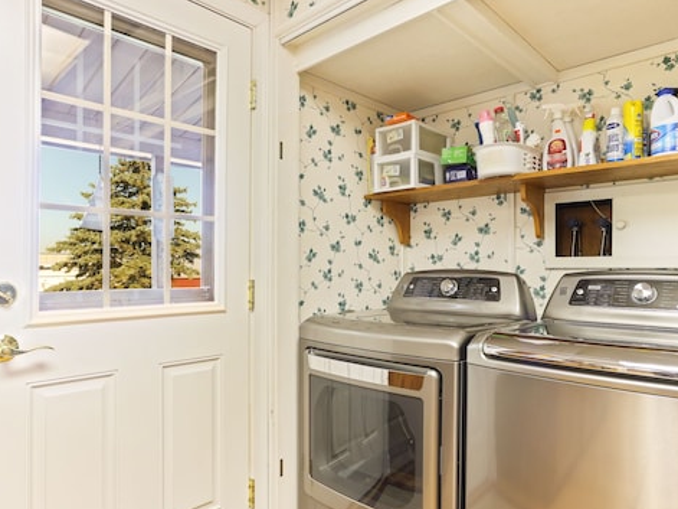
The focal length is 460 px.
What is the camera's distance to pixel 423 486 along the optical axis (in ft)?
4.29

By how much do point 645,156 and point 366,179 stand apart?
109 centimetres

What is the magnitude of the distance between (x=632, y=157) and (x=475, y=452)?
3.38 feet

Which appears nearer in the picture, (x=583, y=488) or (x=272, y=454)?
(x=583, y=488)

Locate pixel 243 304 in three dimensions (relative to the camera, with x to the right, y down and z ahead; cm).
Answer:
(-34, 18, 168)

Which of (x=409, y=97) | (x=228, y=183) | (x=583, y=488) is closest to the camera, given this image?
(x=583, y=488)

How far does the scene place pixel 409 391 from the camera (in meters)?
1.34

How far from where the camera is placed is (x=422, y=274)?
6.47ft

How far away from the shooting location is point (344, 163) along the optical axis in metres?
2.04

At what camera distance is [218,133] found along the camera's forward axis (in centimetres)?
164

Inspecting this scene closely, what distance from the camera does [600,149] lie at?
1.61 meters

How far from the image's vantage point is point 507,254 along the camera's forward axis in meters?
1.93

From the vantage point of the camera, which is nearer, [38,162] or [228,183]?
[38,162]

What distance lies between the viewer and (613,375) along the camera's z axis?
991 mm

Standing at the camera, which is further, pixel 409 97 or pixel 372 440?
pixel 409 97

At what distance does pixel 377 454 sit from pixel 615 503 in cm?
70

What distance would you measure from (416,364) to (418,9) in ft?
3.45

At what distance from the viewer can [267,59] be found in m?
1.75

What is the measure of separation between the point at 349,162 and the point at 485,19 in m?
0.81

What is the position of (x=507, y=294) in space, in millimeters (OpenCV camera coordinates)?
(615, 148, 1650)

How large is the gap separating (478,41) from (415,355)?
1.06 m

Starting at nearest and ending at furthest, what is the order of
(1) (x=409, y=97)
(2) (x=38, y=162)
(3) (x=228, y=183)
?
(2) (x=38, y=162) → (3) (x=228, y=183) → (1) (x=409, y=97)

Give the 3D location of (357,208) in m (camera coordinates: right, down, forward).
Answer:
(0.09, -0.20, 2.07)
